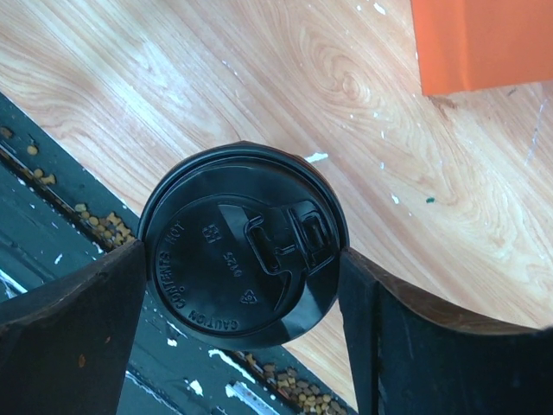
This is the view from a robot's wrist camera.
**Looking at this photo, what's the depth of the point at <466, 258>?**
It's roughly 28.1 cm from the lens.

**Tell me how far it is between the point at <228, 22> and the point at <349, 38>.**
Roughly 7.8 cm in a straight line.

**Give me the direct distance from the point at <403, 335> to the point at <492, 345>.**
It's about 3.1 cm.

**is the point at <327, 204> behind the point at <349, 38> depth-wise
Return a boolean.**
False

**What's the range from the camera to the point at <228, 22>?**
Looks like 23.3 cm.

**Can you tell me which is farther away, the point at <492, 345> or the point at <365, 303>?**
The point at <365, 303>, I'd say.

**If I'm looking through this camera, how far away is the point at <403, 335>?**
8.0 cm or so.

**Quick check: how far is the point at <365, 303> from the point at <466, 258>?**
Estimated: 21.0 cm.

